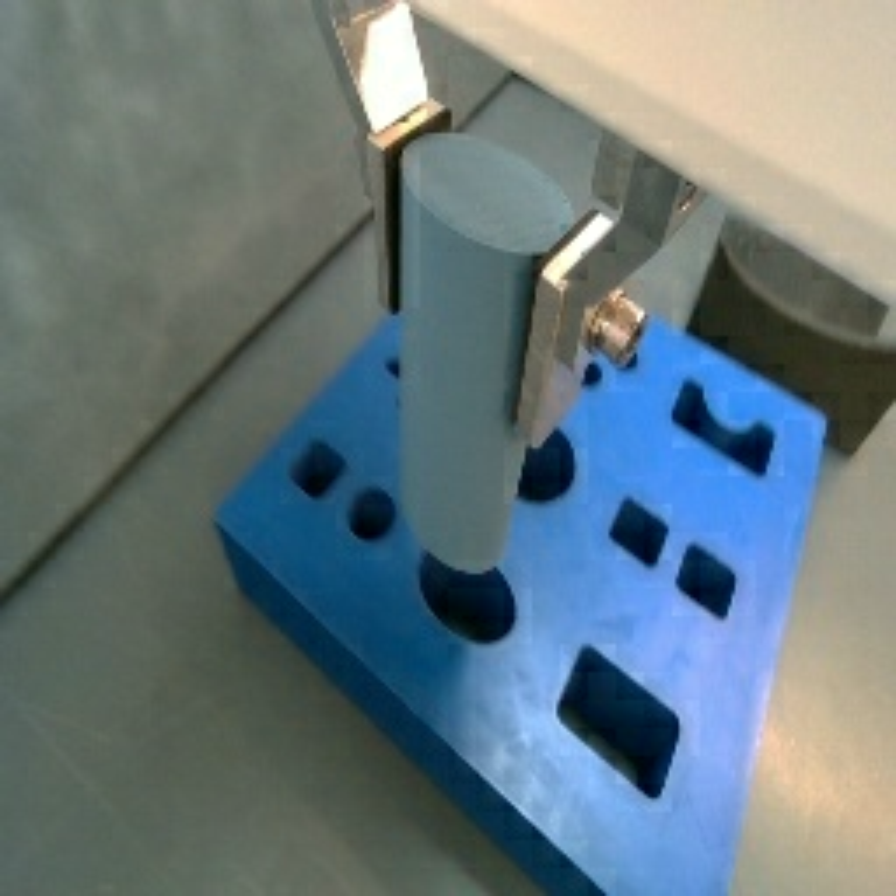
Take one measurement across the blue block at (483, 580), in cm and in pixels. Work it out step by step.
Physical size ≈ 24.9 cm
Edges: (219, 523), (777, 645)
Size in the image = √((777 - 219)² + (645 - 523)²) = 571 px
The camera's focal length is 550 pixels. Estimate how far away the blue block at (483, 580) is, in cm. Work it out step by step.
Depth = focal length × physical size / size in the image = 550 × 24.9 / 571 = 24.0 cm
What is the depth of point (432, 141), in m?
0.131
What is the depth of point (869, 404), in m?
0.335
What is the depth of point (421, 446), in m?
0.155
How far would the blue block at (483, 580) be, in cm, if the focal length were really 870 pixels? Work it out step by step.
Depth = focal length × physical size / size in the image = 870 × 24.9 / 571 = 37.9 cm
